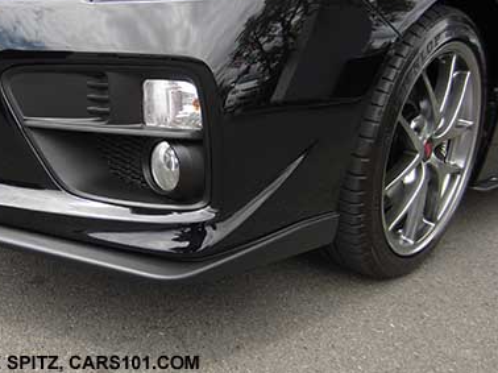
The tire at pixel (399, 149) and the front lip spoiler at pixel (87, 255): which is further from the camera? The tire, by depth.
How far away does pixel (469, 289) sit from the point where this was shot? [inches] About 77.1 in from the camera.
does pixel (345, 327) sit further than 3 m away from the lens No.
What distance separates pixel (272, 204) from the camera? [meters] Its depth is about 1.536 m.
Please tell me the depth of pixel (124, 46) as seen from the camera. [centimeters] Depth: 144.1 cm.
